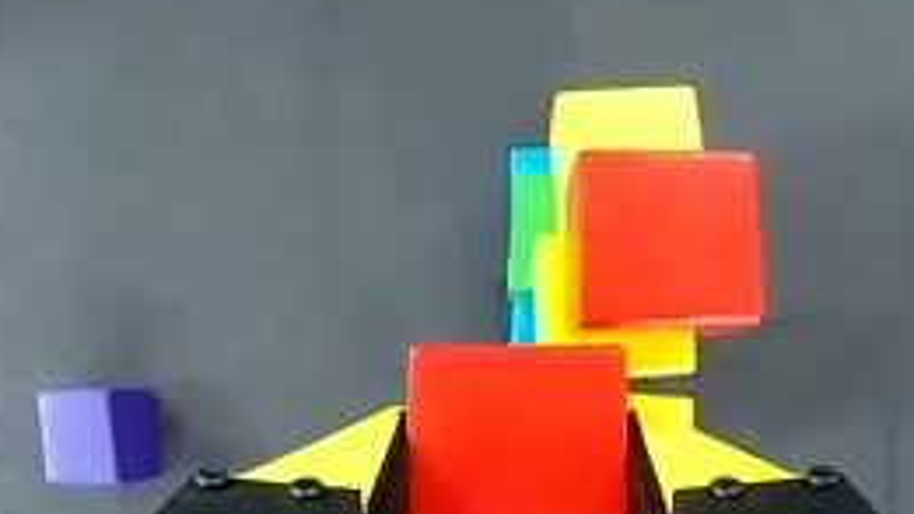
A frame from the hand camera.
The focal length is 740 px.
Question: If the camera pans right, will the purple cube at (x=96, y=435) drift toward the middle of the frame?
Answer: no

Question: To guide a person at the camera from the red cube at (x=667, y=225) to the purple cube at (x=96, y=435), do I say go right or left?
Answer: left

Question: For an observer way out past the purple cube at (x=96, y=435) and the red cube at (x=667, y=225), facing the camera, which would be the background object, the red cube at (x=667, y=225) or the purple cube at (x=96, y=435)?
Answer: the red cube

